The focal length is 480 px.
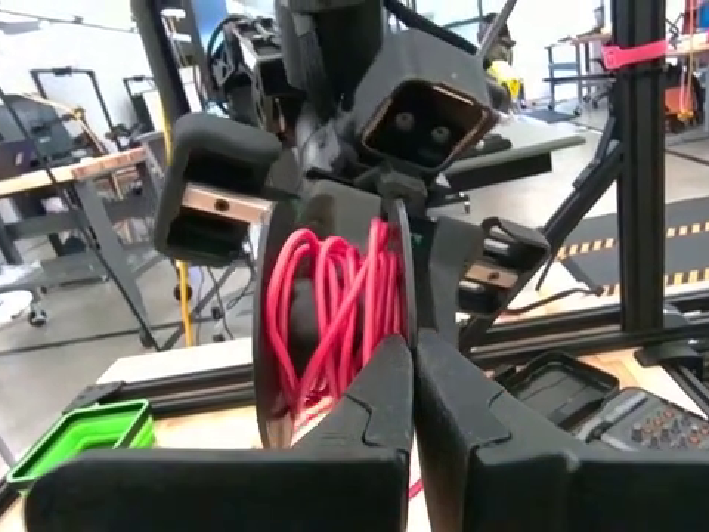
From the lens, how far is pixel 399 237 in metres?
0.118

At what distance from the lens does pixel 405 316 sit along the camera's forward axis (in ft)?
0.357

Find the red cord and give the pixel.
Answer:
(334, 319)

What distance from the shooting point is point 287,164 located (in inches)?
8.76

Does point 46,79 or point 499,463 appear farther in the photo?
point 46,79

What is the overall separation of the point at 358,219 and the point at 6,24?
17.468 ft

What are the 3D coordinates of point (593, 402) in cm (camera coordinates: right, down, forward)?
(23.2, 13.3, 45.5)

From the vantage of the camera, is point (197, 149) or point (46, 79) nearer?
point (197, 149)

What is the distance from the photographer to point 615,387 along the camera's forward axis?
18.45 inches

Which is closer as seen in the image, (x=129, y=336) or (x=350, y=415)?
(x=350, y=415)

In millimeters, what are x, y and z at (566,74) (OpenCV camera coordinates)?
(2102, -1895, 4672)

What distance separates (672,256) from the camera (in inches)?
85.49

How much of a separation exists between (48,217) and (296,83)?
3426mm

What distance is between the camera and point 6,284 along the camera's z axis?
288.1 cm

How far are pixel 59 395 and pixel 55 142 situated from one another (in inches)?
75.32

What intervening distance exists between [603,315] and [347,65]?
48.9 cm

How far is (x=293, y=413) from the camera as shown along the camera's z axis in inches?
4.57

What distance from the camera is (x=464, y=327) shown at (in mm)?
562
